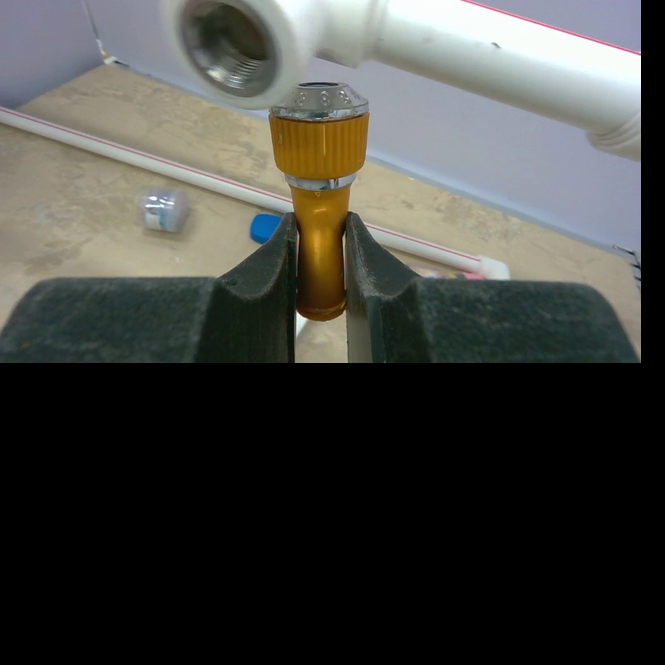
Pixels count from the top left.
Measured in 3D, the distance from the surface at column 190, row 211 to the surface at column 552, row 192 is 60.7 cm.
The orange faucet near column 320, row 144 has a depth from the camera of 11.3 cm.
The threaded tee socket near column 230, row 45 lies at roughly 8.7 cm from the camera.
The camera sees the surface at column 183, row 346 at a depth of 3.2 cm.
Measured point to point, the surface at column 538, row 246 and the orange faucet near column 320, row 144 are 58.2 cm apart.
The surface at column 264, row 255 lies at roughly 9.5 cm from the camera.
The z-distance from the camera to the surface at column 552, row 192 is 57.3 cm.
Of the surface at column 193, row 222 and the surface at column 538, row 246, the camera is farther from the surface at column 538, row 246.
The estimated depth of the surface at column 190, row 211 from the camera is 48.7 cm.
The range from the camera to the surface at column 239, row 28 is 8.3 cm.
